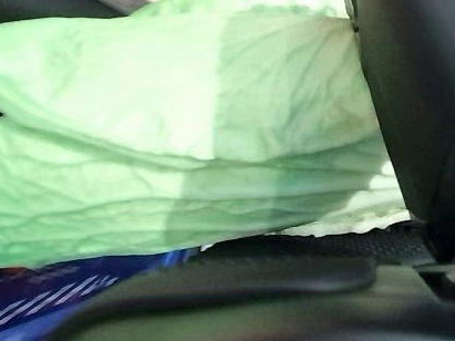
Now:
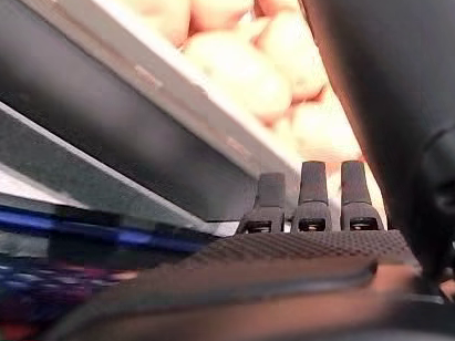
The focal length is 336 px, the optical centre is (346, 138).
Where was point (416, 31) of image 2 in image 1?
moved
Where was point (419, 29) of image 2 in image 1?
moved
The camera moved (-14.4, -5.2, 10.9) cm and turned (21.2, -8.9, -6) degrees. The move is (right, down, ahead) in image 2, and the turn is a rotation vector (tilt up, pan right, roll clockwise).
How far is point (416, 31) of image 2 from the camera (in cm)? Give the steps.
Same point in image 1: it moved, so can't triangulate
Estimated depth ≈ 6.2 cm
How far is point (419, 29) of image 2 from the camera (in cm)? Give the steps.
Same point in image 1: it moved, so can't triangulate
Estimated depth ≈ 6.2 cm
